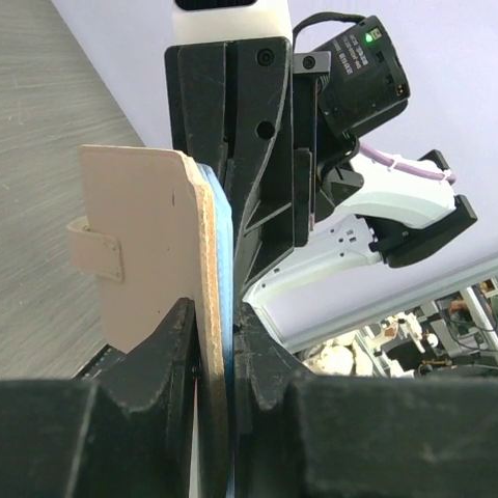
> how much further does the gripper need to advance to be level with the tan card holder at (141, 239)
30 mm
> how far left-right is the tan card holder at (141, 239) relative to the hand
Left by 26 mm
